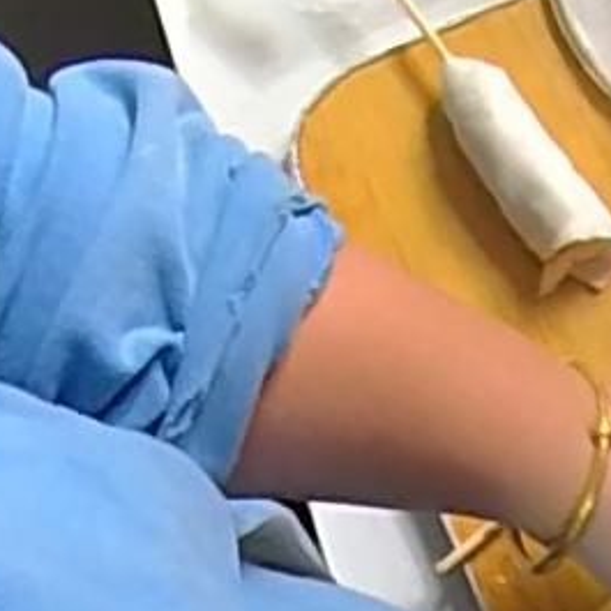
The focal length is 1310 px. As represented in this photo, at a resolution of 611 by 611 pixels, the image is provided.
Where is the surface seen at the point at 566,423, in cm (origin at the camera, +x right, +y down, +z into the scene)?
(6.6, 3.0, 33.0)

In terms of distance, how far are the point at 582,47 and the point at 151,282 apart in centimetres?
25.1

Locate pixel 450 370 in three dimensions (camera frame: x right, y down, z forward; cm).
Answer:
(3.6, 1.6, 31.9)

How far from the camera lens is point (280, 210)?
1.014 feet

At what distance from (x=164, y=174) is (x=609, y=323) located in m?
0.217

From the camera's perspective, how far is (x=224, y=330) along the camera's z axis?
296 mm

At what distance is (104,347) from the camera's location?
0.285 m

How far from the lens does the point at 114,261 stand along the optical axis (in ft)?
0.936

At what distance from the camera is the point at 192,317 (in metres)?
0.296

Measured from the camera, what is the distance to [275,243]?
0.997ft

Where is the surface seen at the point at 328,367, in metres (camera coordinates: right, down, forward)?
(0.006, 0.015, 0.310)

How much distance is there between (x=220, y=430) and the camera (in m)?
0.303

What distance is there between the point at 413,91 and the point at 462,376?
0.199 metres

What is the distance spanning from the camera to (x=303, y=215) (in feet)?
1.041

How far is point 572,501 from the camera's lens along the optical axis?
33.7 cm

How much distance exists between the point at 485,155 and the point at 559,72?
55 millimetres
